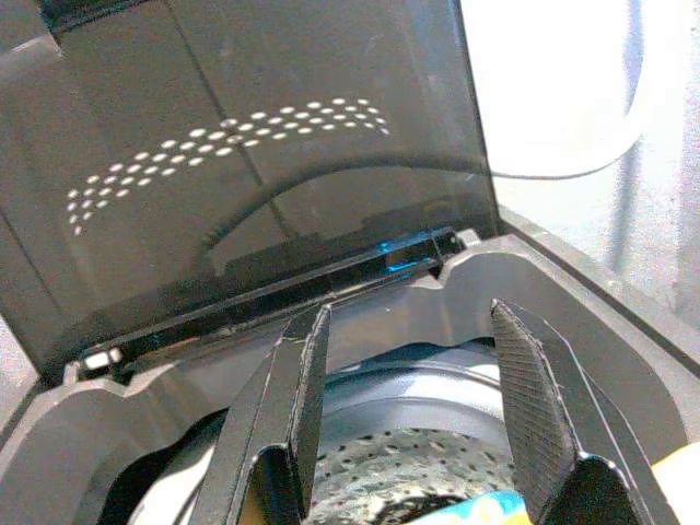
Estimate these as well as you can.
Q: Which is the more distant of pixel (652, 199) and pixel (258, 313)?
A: Pixel (652, 199).
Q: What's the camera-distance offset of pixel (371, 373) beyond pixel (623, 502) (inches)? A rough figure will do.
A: 17 inches.
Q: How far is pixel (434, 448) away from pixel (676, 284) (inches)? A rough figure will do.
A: 21 inches.
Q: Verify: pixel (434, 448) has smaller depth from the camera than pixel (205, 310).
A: Nope.
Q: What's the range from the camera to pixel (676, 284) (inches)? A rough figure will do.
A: 29 inches.
